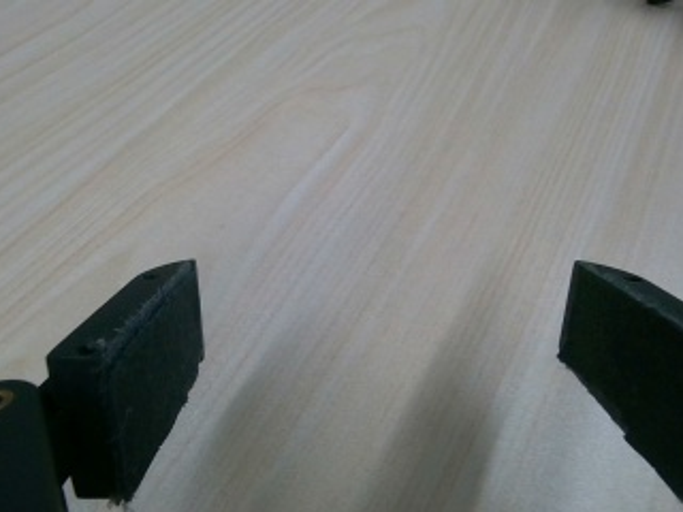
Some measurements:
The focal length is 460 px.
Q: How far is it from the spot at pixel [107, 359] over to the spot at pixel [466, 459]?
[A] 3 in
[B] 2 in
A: A
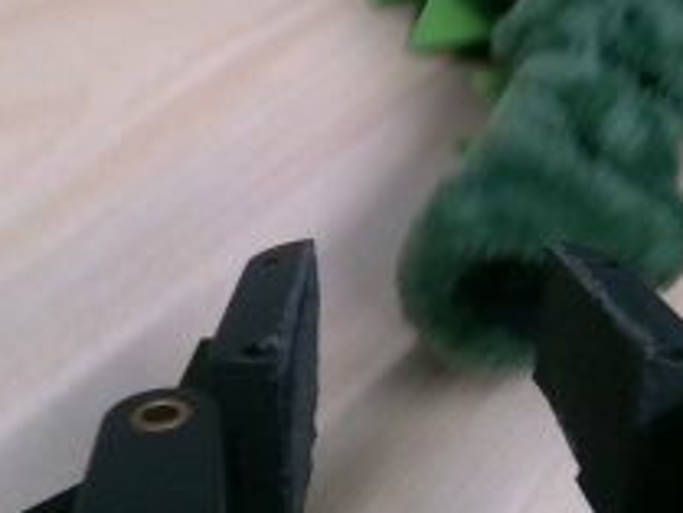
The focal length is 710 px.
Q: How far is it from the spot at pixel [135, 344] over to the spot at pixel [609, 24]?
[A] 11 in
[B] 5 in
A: B
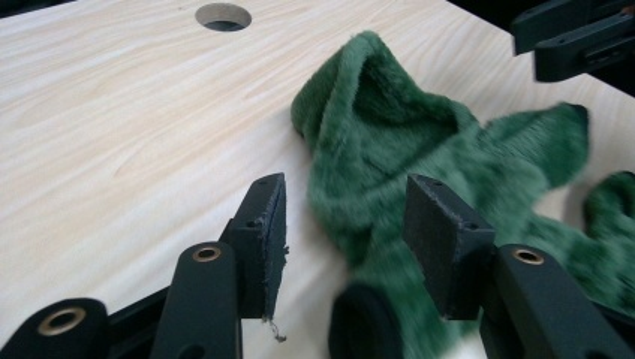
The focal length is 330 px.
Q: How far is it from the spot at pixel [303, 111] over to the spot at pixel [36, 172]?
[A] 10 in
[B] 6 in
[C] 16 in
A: B
